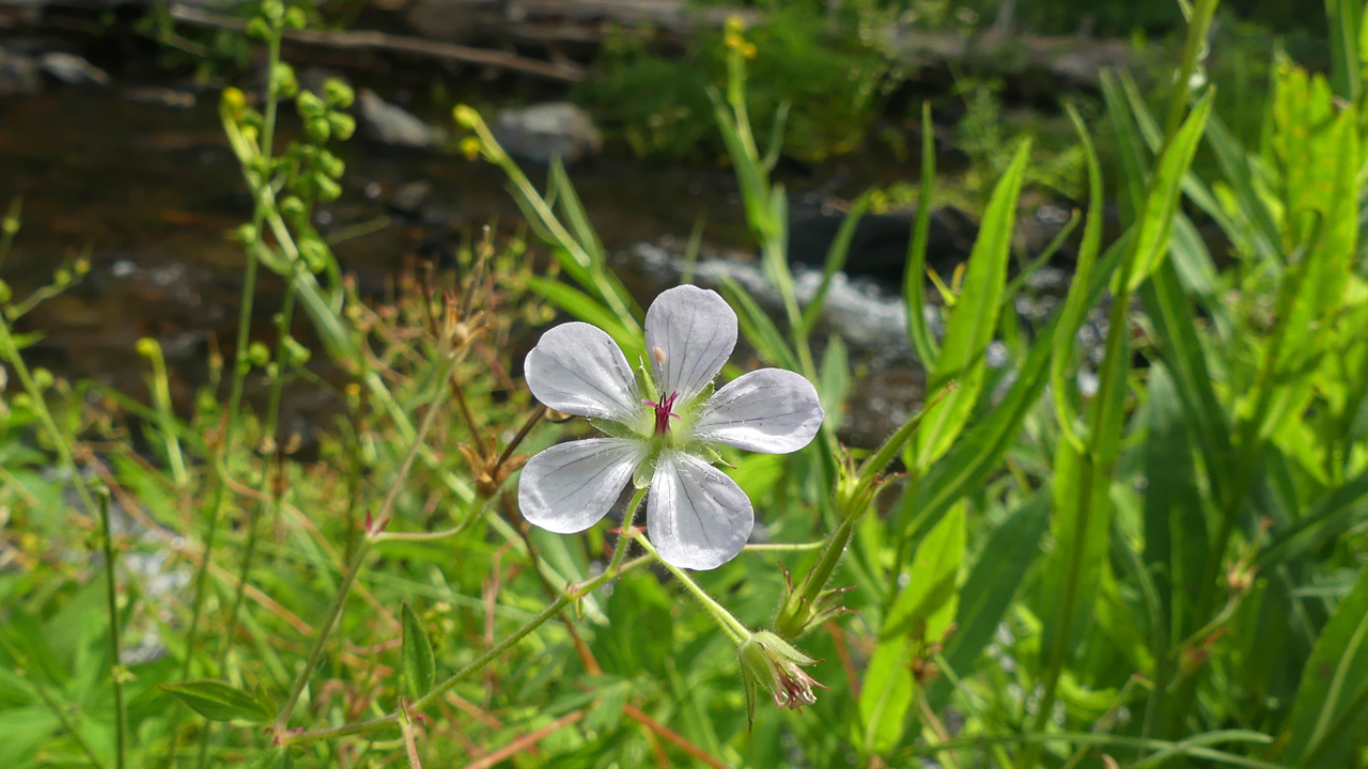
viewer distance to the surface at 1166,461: 20 cm
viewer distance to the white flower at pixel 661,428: 12 cm
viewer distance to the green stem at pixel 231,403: 16 cm
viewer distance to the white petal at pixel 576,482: 11 cm
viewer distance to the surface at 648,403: 12 cm
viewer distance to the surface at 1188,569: 19 cm
